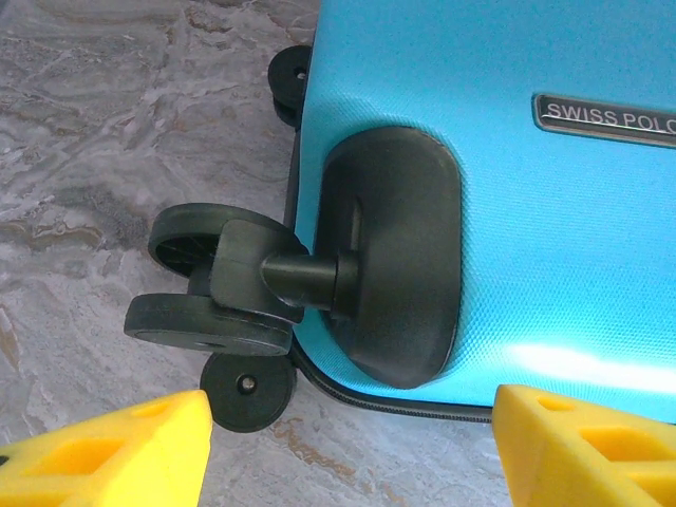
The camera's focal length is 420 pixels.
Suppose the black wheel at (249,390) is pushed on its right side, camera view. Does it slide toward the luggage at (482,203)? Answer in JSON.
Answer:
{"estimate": "no"}
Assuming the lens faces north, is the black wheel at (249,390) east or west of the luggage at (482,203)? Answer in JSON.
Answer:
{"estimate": "west"}
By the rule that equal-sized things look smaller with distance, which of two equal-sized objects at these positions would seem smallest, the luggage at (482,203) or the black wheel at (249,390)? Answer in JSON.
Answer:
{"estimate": "the black wheel"}
